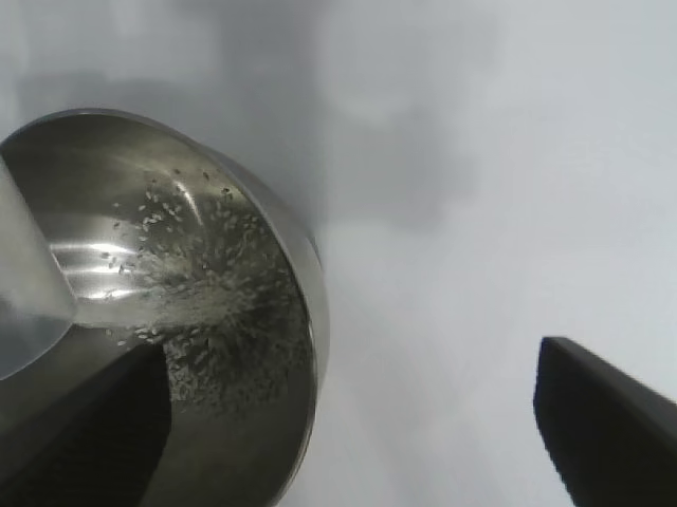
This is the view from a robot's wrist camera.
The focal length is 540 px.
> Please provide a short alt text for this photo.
A close view from above of small grains in a shiny metal bowl on a pale surface.
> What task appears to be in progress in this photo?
Small grains appear to be being poured or transferred into a container.
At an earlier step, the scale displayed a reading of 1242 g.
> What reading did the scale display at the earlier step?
1242 g
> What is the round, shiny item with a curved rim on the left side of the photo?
A metal bowl
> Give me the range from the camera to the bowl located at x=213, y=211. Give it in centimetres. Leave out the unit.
31.9
